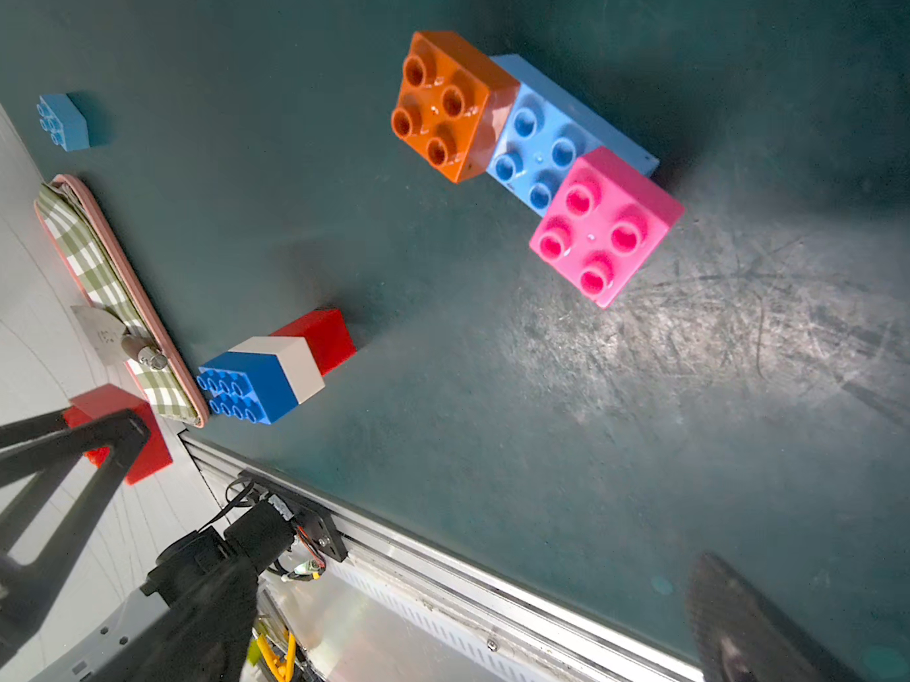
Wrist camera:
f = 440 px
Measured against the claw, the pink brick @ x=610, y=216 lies right.
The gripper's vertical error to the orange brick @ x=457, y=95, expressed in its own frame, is 8.9 cm up.
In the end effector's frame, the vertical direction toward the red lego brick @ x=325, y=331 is down.
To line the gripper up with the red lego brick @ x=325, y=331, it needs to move 8.7 cm to the left.
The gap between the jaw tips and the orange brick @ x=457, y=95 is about 12.9 cm.
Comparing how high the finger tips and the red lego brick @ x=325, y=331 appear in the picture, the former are lower.
